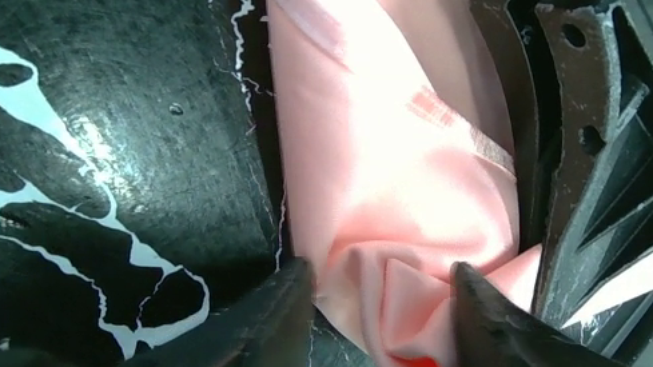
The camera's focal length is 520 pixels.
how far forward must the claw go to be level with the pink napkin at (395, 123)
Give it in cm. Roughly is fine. About 3 cm along the axis.
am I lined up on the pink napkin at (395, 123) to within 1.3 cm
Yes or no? no
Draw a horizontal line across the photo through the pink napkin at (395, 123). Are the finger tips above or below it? The finger tips appear below the pink napkin at (395, 123) in the photo.
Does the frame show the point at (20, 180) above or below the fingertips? The point at (20, 180) appears above the fingertips in the frame.
